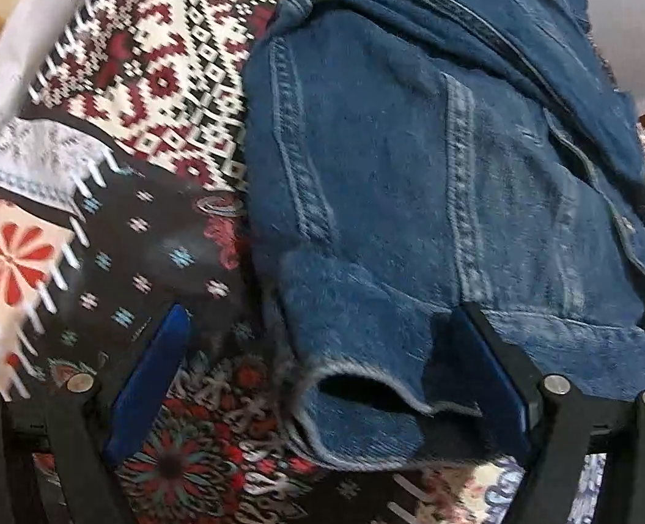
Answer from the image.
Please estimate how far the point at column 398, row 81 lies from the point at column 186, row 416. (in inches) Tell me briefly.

Around 7.0 inches.

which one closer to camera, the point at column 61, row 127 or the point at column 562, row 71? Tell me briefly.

The point at column 61, row 127, I think.

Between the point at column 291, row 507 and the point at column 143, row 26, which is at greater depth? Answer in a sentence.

The point at column 143, row 26, it's more distant.

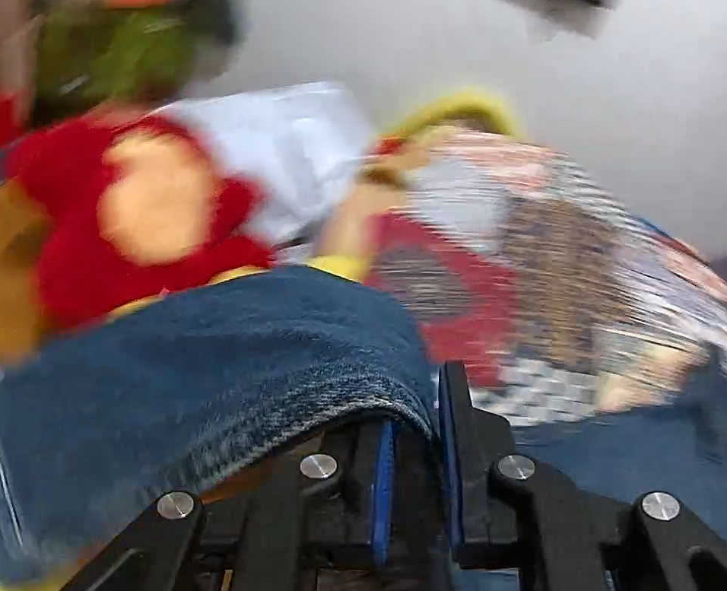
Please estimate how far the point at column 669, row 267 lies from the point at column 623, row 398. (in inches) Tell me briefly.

Around 14.9 inches.

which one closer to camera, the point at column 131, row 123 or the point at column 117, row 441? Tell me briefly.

The point at column 117, row 441, I think.

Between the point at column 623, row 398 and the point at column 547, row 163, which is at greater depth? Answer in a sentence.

The point at column 547, row 163, it's more distant.

